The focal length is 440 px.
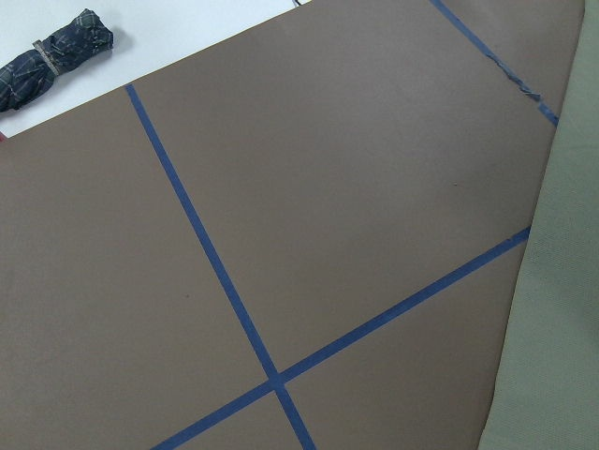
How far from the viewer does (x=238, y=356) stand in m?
0.403

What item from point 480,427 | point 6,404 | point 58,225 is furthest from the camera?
point 58,225

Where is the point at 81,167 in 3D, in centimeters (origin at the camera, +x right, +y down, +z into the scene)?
(-24.9, -6.9, 49.6)

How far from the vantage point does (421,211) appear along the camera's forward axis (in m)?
0.451

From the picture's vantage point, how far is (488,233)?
1.434 feet

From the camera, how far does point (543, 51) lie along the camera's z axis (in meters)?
0.524

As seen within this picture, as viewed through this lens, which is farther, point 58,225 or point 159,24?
point 159,24

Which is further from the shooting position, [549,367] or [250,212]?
[250,212]

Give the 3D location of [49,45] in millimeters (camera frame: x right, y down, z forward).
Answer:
(-375, -272, 647)

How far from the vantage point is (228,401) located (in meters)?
0.388

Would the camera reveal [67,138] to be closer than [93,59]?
Yes

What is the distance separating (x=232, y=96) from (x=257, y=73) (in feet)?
0.145

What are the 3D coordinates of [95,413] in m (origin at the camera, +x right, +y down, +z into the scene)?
(-0.183, 0.167, 0.390)

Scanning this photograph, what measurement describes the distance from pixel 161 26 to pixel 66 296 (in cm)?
48.3

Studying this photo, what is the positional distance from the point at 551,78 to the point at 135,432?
0.578 m

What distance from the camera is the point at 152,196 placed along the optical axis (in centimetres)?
47.6

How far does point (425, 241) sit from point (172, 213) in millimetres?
265

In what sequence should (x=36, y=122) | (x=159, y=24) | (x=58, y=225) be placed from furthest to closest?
(x=159, y=24), (x=36, y=122), (x=58, y=225)

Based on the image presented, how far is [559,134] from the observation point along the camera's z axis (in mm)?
477

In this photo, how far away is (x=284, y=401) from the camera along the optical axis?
38.6 centimetres

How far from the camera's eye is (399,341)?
0.400m

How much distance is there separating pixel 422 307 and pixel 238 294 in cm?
17.7

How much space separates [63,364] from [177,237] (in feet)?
0.519
